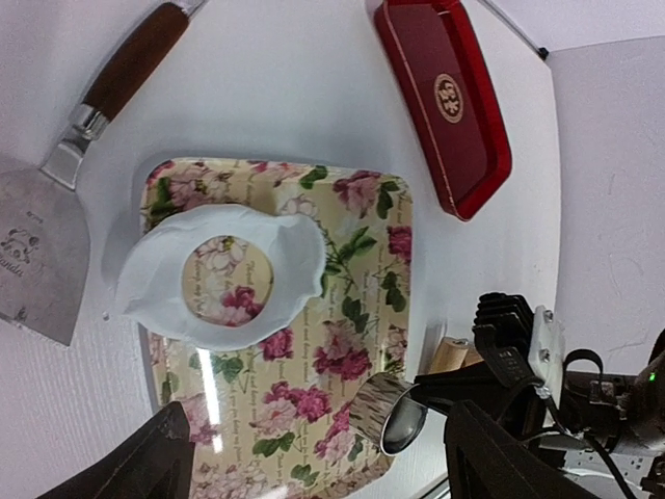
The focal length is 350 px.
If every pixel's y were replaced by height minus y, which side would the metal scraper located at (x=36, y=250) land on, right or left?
Left.
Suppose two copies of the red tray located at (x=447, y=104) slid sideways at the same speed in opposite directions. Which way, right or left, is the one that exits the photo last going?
Left.
